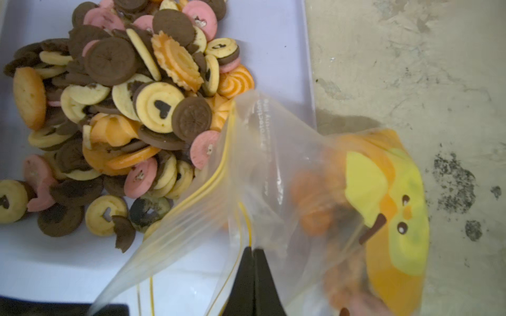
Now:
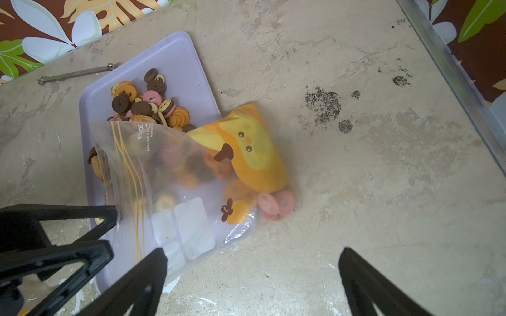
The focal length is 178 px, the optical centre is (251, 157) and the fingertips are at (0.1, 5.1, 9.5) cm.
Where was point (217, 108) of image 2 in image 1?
[312, 103]
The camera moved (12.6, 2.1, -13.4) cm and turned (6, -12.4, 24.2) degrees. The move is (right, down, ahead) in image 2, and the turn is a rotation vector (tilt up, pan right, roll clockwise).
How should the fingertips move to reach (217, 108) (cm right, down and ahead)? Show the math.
In image 1: (312, 103)
Lens distortion: small
Corrected for the turn = (312, 103) rotated by (-6, 12.4, -24.2) degrees = (329, 89)
Parallax in x = 329 − 217 = 112 px
Pixels from centre = 329 − 251 = 78 px
Depth = (focal length × move right − pixels from centre × move ahead) ÷ parallax = (178 × 12.6 − 78 × (-13.4)) ÷ 112 = (2242.8 − (-1045.2)) ÷ 112 = 3288 ÷ 112 = 29.4 cm
Right of the camera ≈ -5.7 cm
Down from the camera ≈ -7.6 cm
From the fingertips = (right, down, depth) − fingertips = (-5.7, -7.6, 29.4) − (0.1, 5.1, 9.5) = (-5.8, -12.7, 19.9) cm
Between the fingers? no
